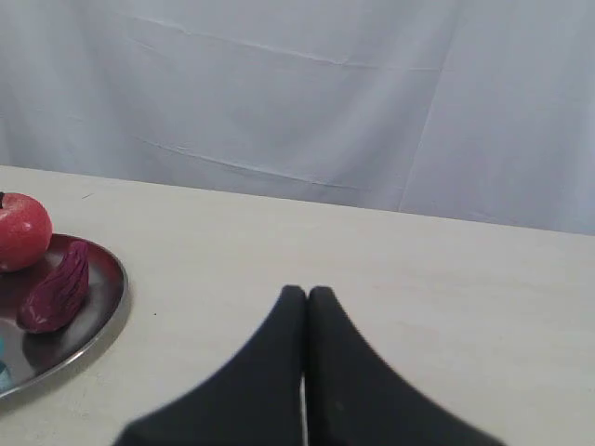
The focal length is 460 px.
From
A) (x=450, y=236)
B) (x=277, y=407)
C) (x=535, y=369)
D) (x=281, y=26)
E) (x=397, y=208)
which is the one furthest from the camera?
(x=397, y=208)

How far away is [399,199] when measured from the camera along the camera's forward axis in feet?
3.52

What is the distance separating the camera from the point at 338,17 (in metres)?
0.91

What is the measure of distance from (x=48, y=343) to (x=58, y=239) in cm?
16.4

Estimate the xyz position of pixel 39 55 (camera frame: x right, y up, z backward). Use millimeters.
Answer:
(-533, 312, -959)

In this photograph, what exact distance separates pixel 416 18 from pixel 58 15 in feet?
2.33

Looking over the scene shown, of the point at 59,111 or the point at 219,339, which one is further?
the point at 59,111

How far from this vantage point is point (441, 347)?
436mm

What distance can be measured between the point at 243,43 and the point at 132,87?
0.27 m

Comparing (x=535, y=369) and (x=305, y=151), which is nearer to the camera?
(x=535, y=369)

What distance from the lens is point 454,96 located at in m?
0.94

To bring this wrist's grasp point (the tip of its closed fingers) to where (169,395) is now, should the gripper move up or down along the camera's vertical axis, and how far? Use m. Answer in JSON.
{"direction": "down", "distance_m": 0.117}

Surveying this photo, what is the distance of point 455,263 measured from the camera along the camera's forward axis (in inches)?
22.58

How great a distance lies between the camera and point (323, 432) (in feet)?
0.23

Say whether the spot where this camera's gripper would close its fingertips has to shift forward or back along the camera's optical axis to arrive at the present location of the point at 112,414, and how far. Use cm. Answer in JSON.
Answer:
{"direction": "forward", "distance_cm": 22.7}

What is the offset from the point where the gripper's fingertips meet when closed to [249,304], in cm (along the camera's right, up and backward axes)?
(-5.0, -6.9, -35.5)

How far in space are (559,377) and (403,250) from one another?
22.7 centimetres

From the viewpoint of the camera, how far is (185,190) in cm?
72.6

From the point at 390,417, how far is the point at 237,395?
0.02 meters

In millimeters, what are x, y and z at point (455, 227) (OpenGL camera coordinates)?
(228, -31, -662)

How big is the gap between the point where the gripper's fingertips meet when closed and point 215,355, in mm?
311

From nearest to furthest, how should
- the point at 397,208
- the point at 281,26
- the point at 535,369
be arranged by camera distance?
the point at 535,369 → the point at 281,26 → the point at 397,208

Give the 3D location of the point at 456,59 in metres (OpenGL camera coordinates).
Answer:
(0.314, 0.289, -0.909)

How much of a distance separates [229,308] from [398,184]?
0.68m

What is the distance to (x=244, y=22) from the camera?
0.93 meters

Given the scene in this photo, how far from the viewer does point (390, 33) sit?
91.2 cm

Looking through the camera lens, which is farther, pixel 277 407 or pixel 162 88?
pixel 162 88
